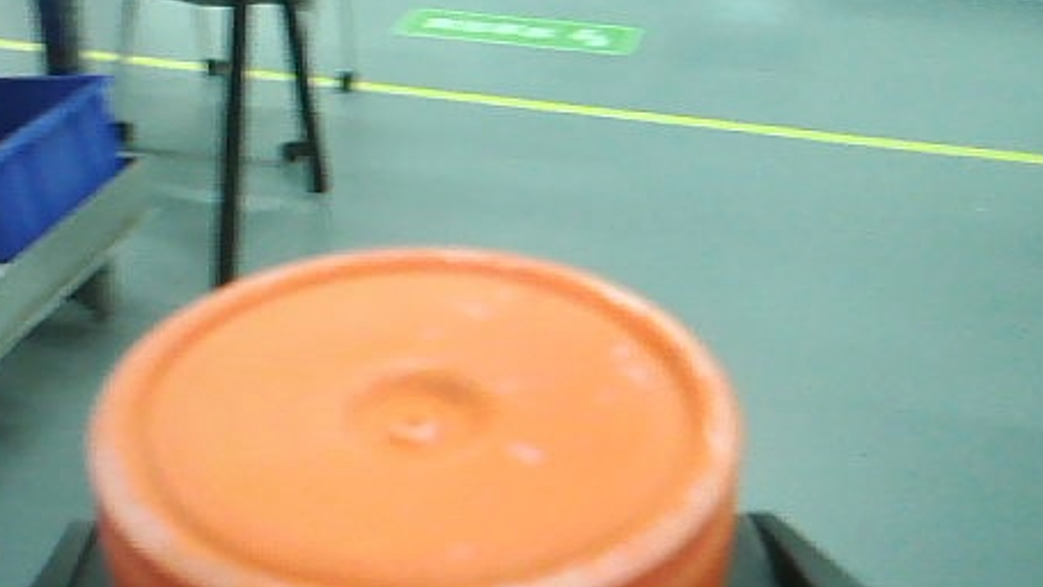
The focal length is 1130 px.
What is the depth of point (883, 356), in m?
2.12
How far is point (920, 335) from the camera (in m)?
2.18
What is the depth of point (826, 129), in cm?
313.3
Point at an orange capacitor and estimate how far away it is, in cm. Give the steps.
Position in the image: (416, 487)
Edge pixels: (108, 560), (725, 560)
Size in the image = 725 - 108 = 617 px
True size ~ 4.3 cm
Distance from the camera = focal length * true size / size in the image = 1130 * 4.3 / 617 = 7.9 cm
